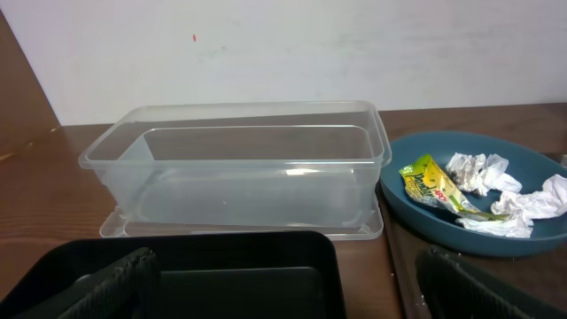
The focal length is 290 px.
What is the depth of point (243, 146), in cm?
41.5
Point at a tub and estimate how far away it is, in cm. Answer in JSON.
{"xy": [239, 168], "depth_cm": 27.2}
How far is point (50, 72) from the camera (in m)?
0.588
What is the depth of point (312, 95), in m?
0.596
